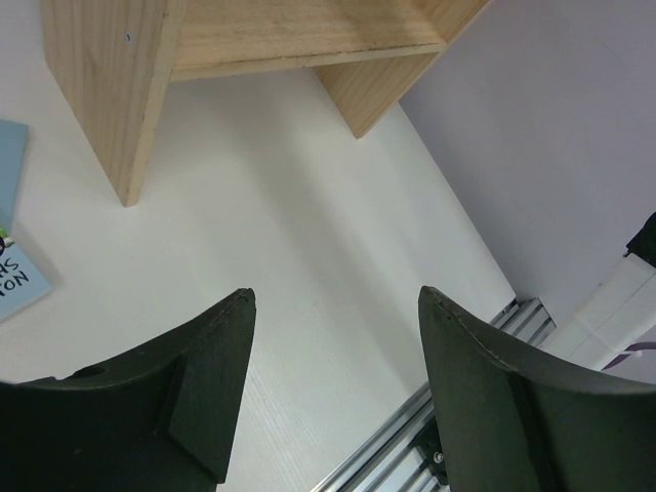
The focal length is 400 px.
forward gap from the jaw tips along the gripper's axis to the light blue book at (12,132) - 10 in.
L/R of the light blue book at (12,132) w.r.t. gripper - Left.
